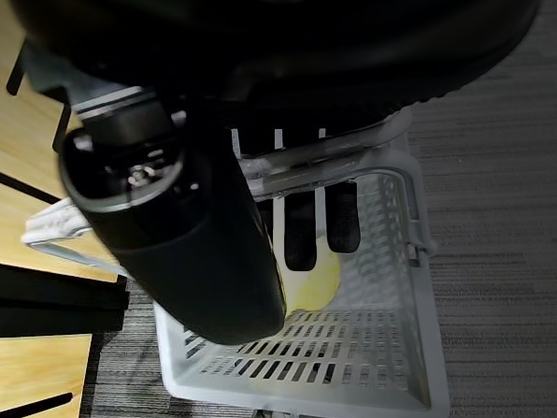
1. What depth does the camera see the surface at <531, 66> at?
Somewhere near 0.699 m.
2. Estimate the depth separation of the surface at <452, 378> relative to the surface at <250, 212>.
0.424 m, approximately.
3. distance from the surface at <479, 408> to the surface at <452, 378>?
~0.059 m
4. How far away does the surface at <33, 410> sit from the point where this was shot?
The depth is 0.407 m.
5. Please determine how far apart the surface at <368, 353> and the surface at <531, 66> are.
Roughly 0.833 m.
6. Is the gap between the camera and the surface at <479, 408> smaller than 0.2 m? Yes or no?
No.
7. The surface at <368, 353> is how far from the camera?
Looks like 0.311 m.
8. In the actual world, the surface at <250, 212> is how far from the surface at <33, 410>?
Close to 0.572 m.
